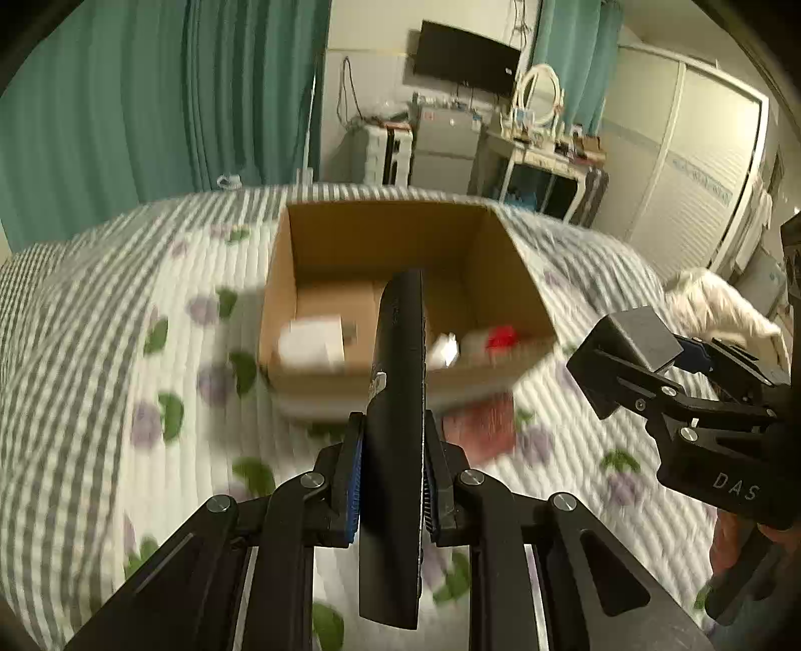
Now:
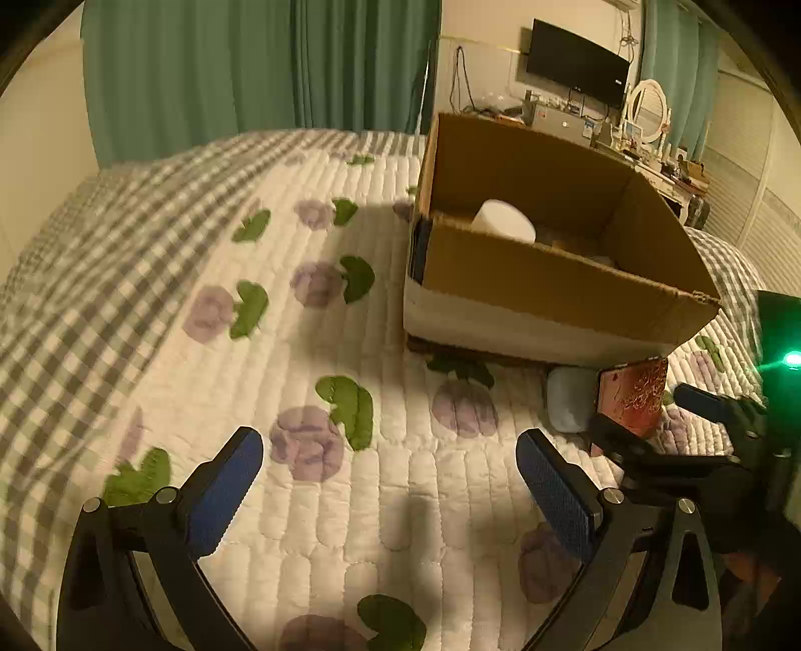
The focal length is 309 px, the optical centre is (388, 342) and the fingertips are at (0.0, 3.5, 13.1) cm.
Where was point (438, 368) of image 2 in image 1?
[316, 434]
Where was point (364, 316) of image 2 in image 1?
[254, 406]
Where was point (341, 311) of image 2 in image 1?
[236, 404]
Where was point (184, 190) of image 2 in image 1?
[95, 311]
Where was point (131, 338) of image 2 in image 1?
[97, 461]
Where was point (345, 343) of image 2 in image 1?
[244, 430]
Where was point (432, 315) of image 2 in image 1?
[298, 405]
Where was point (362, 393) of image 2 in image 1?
[264, 467]
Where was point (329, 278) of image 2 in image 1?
[223, 376]
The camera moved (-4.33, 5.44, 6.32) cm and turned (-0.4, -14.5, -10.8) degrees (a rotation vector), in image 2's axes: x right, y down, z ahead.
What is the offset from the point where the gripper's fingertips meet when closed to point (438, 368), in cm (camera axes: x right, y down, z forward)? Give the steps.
In image 1: (316, 434)
Lens distortion: too large to triangulate
Depth by eye ≈ 19.7 cm
Right of the camera = (x - centre x) * depth / focal length = (438 - 388) * 19.7 / 309 = 3.2 cm
Down from the camera = (y - centre y) * depth / focal length = (368 - 342) * 19.7 / 309 = 1.7 cm
From the fingertips = (right, down, depth) - fingertips = (3.2, 1.7, 19.7) - (0.0, 3.5, 13.1) = (3.2, -1.8, 6.6) cm
Between the fingers? no
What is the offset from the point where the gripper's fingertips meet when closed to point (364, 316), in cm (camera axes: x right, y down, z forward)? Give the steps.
In image 1: (254, 406)
Lens distortion: small
With the camera's turn undone = (254, 406) rotated by (0.4, 14.5, 10.8) degrees = (331, 382)
Parallax in y = 382 - 316 = 66 px
Pixels from centre = 382 - 342 = 40 px
Depth = (focal length * move down - pixels from centre * move ahead) / parallax = (309 * 5.44 - 40 * 6.32) / 66 = (1680.96 - 252.8) / 66 = 1428.16 / 66 = 21.6 cm
Right of the camera = (x - centre x) * depth / focal length = (364 - 388) * 21.6 / 309 = -1.7 cm
Down from the camera = (y - centre y) * depth / focal length = (316 - 342) * 21.6 / 309 = -1.8 cm
From the fingertips = (right, down, depth) - fingertips = (-1.7, -1.8, 21.6) - (0.0, 3.5, 13.1) = (-1.7, -5.3, 8.5) cm
Between the fingers? no
